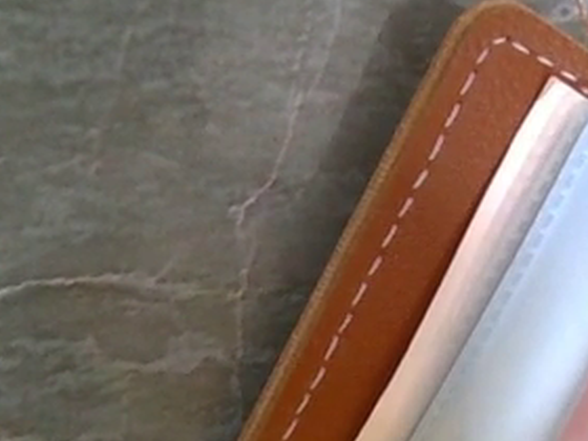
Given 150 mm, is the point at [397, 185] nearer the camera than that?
yes
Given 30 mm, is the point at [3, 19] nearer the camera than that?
no
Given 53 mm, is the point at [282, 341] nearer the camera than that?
no
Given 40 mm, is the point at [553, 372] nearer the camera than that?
no
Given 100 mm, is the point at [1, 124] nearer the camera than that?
yes
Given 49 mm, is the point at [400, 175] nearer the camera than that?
no
